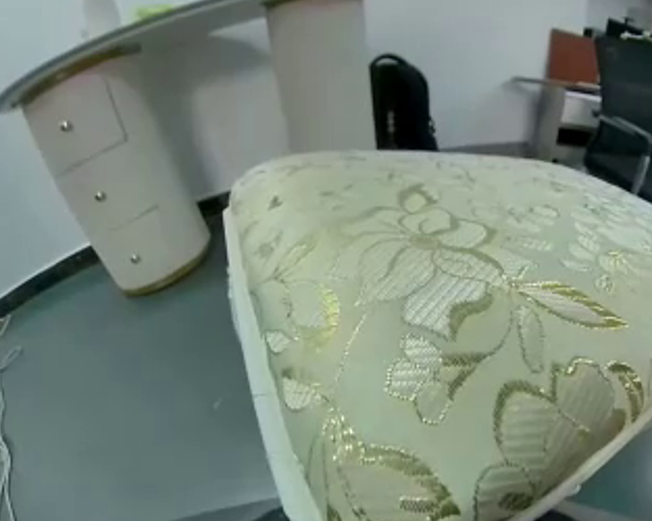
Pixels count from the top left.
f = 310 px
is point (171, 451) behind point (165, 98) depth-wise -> no
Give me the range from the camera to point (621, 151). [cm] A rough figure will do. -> about 102 centimetres
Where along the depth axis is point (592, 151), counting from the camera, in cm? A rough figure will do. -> about 117 centimetres
